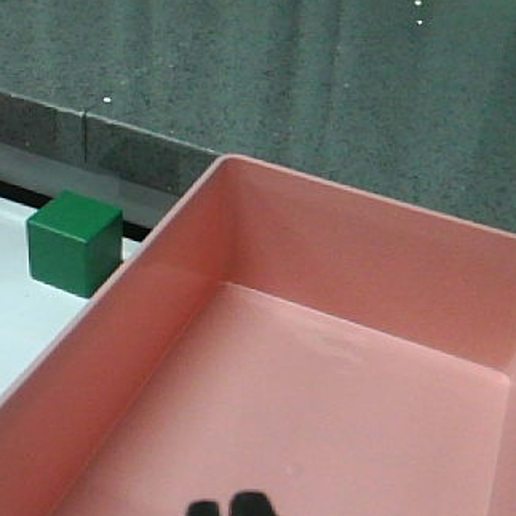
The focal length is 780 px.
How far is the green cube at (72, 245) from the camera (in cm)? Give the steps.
Actual span ≈ 6.5 cm
Edge pixels: (58, 287), (88, 199)
Span in the image = sqrt((88 - 58)^2 + (287 - 199)^2) = 93 px
Distance = focal length * actual span / span in the image = 780 * 6.5 / 93 = 54.5 cm
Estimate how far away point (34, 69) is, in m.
0.598
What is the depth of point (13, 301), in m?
0.546
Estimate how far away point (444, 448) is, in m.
0.479
